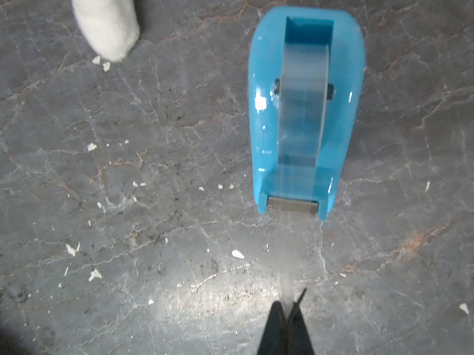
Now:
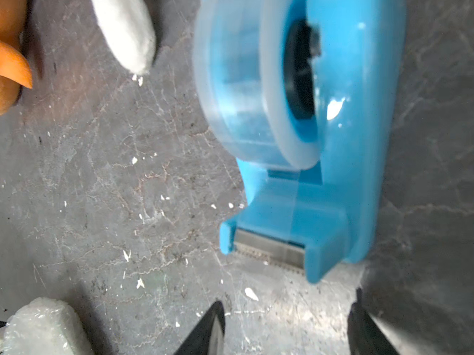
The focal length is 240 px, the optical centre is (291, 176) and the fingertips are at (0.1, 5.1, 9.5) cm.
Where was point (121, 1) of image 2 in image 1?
out of view
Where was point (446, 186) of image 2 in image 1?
[368, 168]
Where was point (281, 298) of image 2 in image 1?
[265, 251]
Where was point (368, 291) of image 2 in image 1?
[326, 233]
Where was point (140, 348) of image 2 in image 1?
[91, 343]
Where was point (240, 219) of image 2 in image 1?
[270, 189]
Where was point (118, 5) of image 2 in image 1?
out of view
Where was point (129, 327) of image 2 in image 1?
[72, 326]
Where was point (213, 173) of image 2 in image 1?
[202, 161]
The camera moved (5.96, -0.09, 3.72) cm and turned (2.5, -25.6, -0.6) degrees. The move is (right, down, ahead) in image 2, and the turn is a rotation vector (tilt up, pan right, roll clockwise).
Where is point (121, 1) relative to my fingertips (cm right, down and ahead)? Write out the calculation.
Same point in image 1: out of view, so can't triangulate
Depth ~ 12.5 cm
Right of the camera ~ -8.9 cm
Down from the camera ~ -8.6 cm
Offset = (right, down, depth) - fingertips = (-8.9, -8.6, 12.5) - (0.1, 5.1, 9.5) = (-9.0, -13.7, 3.0) cm
If I closed now, would that point be between the fingertips? no
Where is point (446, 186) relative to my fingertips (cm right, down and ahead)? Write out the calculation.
Same point in image 1: (368, 168)
Lens distortion: small
Without the rotation = (368, 168) rotated by (-2.5, 25.6, 0.6) degrees = (518, 180)
Shift in x = 518 - 446 = 72 px
Pixels from centre = 518 - 291 = 227 px
Depth = (focal length * move right - pixels from centre * move ahead) / shift = (240 * 5.96 - 227 * 3.72) / 72 = (1430.4 - 844.44) / 72 = 585.96 / 72 = 8.1 cm
Right of the camera = (x - centre x) * depth / focal length = (446 - 291) * 8.1 / 240 = 5.2 cm
Down from the camera = (y - centre y) * depth / focal length = (186 - 176) * 8.1 / 240 = 0.3 cm
Offset = (right, down, depth) - fingertips = (5.2, 0.3, 8.1) - (0.1, 5.1, 9.5) = (5.1, -4.8, -1.4) cm
If I closed now, would that point be between the fingertips? no
